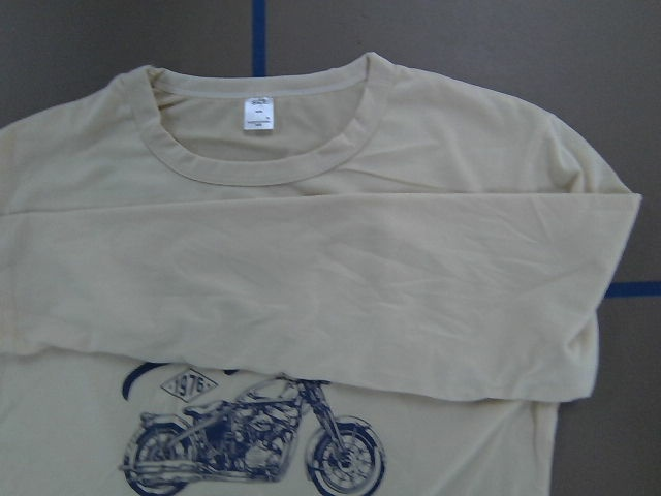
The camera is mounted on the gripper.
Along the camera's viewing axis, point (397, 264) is 0.325 meters out.
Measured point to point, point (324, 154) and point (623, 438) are 0.272 meters apart.
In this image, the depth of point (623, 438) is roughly 0.306 meters.
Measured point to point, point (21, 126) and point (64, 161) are 0.044 meters apart.
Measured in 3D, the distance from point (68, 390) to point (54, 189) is 0.144 meters.
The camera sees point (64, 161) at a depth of 0.352 meters.
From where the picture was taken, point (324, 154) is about 0.340 meters away.
